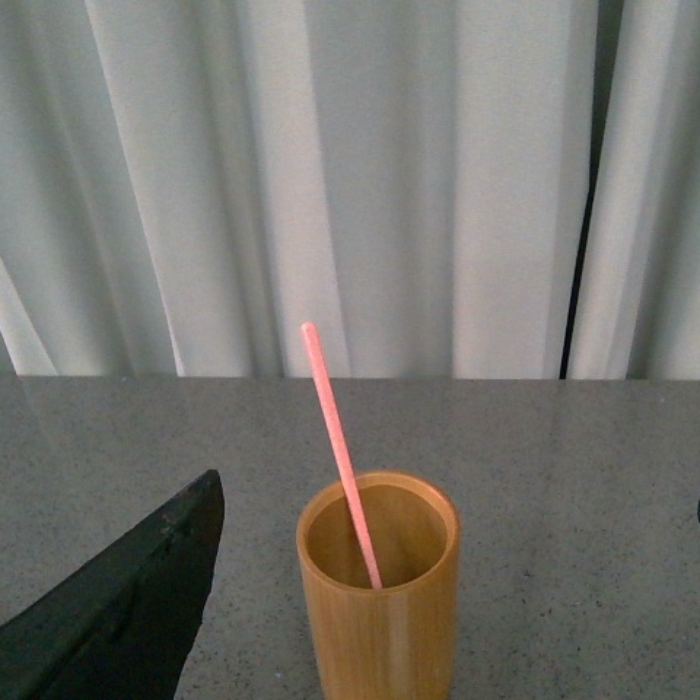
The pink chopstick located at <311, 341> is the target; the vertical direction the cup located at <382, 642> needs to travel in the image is up.
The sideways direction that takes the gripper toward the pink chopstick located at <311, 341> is left.
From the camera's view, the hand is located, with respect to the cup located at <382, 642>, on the right.
